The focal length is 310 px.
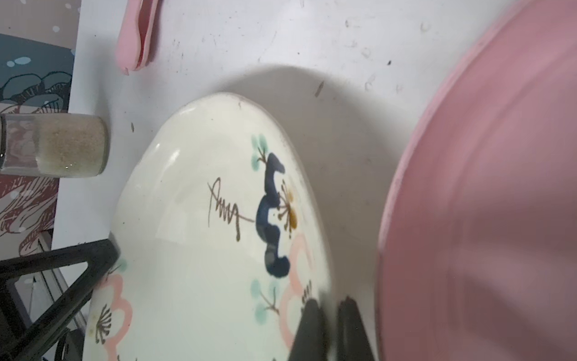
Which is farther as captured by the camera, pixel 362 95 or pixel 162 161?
pixel 162 161

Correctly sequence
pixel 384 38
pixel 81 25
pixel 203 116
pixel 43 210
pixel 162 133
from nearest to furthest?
pixel 384 38 → pixel 203 116 → pixel 162 133 → pixel 81 25 → pixel 43 210

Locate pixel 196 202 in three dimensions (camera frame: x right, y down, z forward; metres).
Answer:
(-0.052, 0.011, 0.192)

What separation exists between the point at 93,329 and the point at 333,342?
20.6 centimetres

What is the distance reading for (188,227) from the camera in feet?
0.654

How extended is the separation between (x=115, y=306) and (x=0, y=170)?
0.622 feet

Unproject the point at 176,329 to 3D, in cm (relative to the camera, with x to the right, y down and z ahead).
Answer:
(-6.4, 8.0, 20.4)

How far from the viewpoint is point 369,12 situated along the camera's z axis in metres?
0.123

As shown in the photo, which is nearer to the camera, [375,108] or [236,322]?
[375,108]

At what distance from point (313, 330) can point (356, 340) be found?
1.1 cm

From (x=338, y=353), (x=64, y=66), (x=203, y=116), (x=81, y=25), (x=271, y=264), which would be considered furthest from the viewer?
(x=64, y=66)

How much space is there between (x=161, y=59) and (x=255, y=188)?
6.88 inches

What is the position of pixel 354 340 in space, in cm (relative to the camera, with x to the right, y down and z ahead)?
(1.7, 3.6, 7.8)

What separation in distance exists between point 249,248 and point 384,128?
8.6 centimetres

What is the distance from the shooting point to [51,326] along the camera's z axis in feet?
0.674

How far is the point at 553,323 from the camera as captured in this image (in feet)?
0.288

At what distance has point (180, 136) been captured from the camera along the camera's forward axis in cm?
18.8

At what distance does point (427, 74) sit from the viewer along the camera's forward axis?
0.106 meters

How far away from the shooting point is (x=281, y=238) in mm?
139

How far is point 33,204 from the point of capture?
539mm

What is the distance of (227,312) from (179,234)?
57 mm

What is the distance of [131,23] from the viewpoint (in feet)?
0.843

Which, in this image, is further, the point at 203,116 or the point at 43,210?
the point at 43,210
